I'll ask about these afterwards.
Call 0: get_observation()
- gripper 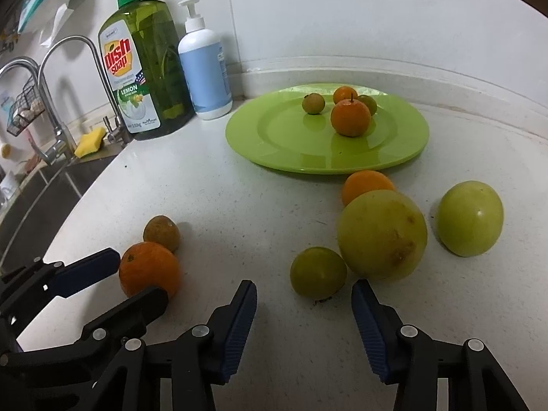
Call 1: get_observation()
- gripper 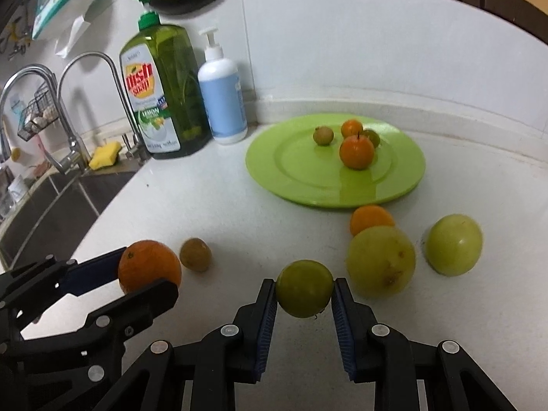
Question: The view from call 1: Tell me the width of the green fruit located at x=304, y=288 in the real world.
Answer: The green fruit located at x=304, y=288: about 2.8 cm.

